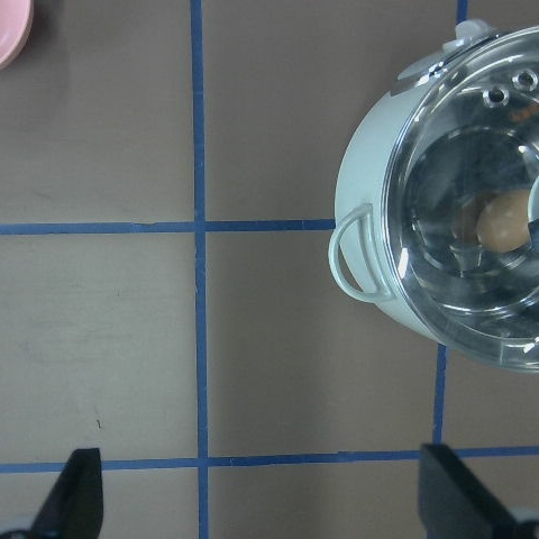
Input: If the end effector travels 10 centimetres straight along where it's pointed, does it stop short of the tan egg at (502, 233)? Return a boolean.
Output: true
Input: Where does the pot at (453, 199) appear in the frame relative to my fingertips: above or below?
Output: above
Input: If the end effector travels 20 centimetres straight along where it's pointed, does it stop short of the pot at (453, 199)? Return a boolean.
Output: true
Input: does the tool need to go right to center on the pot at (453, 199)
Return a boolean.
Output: true
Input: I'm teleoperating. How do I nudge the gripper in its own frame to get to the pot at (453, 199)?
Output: 19.4 centimetres to the right, 8.9 centimetres up, 30.1 centimetres forward
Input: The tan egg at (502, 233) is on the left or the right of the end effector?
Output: right
